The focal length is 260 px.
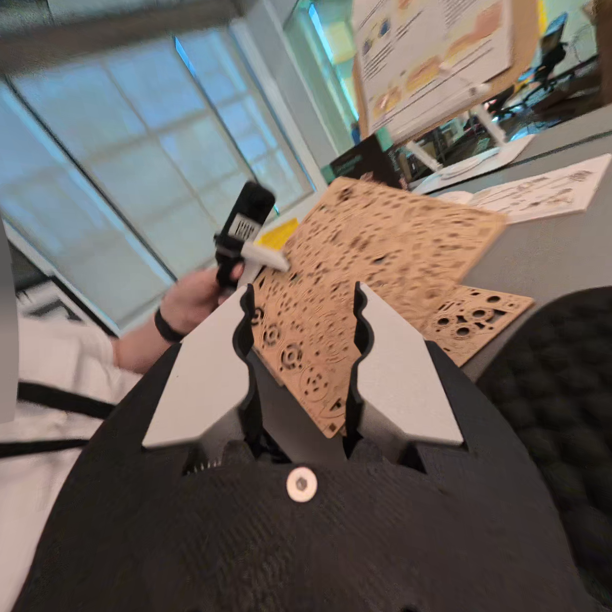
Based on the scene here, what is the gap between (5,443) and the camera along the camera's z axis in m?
0.169

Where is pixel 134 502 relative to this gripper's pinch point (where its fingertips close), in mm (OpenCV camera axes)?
(-33, 52, -102)

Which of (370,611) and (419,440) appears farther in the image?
(419,440)

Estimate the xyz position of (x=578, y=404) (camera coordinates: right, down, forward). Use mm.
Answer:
(127, 46, 119)

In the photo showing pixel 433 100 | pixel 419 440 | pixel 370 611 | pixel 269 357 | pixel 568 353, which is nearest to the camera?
pixel 370 611

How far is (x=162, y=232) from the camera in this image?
2756mm

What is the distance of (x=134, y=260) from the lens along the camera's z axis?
2.623 m

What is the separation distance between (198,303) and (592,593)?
1.131 ft

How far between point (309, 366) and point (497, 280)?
19.6 cm

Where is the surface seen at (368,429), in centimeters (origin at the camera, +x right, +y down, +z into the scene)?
(1.7, 3.4, 7.1)

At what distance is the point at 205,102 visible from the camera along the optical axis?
2.924m

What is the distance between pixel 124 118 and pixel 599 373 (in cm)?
363.9

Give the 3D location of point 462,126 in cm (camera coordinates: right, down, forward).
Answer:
(272.4, -312.3, 446.4)

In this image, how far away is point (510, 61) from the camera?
15.14 inches

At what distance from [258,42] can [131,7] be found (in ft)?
4.474

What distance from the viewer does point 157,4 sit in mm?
2365

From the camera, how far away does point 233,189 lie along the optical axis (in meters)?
3.130

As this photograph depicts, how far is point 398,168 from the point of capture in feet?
1.783

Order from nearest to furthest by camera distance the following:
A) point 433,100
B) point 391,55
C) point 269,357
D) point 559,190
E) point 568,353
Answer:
1. point 568,353
2. point 269,357
3. point 559,190
4. point 433,100
5. point 391,55

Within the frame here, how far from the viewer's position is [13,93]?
2.132 meters

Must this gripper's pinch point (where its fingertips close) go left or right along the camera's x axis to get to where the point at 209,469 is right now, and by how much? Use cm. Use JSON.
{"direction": "left", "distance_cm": 1.8}

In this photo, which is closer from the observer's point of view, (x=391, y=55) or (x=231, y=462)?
(x=231, y=462)

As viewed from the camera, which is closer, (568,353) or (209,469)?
(209,469)

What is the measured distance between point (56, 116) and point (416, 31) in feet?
10.651

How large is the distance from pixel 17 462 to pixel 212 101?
3824 mm

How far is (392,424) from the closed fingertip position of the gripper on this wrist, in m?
0.101

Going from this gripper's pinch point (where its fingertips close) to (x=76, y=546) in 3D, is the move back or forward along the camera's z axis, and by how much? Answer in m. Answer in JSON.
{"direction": "back", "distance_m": 0.107}
